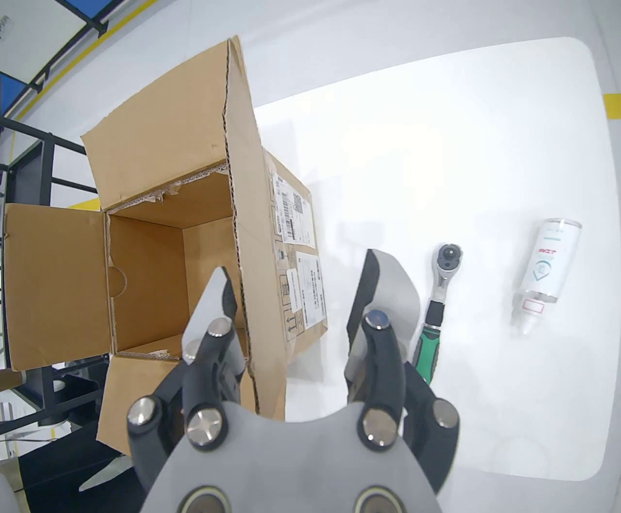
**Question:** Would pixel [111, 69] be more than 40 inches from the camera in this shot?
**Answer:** Yes

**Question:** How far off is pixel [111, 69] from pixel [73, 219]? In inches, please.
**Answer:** 95.6 inches

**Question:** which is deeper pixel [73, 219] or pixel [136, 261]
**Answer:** Pixel [136, 261]

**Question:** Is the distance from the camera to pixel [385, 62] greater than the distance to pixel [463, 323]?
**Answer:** Yes

